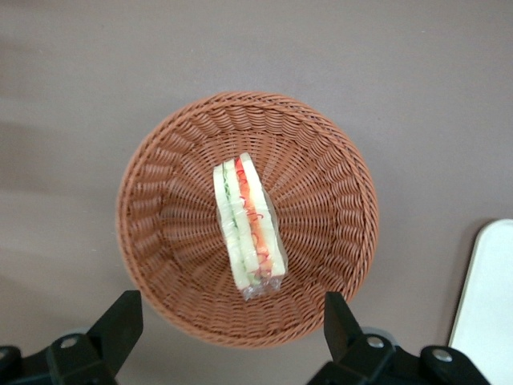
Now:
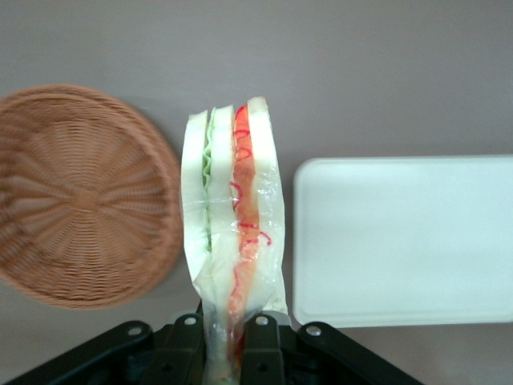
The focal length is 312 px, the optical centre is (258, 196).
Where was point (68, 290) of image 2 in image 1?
[207, 318]
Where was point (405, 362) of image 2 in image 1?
out of view
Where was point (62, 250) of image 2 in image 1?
[203, 270]
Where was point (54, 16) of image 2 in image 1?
[262, 22]
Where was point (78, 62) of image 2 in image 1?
[273, 72]
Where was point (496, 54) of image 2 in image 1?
out of view
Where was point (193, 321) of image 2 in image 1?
on the gripper
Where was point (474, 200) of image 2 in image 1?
out of view
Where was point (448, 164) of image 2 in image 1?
out of view
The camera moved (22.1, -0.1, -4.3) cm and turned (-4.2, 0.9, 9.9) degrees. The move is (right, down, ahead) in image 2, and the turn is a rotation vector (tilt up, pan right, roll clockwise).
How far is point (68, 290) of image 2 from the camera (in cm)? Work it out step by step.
In image 1: (207, 318)
Lens distortion: small
Without the rotation = (207, 318) rotated by (4.2, -0.9, -9.9) degrees = (223, 300)
Shift in x = 223 - 68 = 155 px
Pixels from centre = 223 - 258 = -35 px
Depth = (focal length * move right - pixels from centre * move ahead) / shift = (312 * 22.1 - (-35) * (-4.3)) / 155 = (6895.2 - 150.5) / 155 = 6744.7 / 155 = 43.5 cm
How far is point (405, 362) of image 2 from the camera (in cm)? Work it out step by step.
In image 1: out of view, so can't triangulate
Estimated depth ~ 51.7 cm
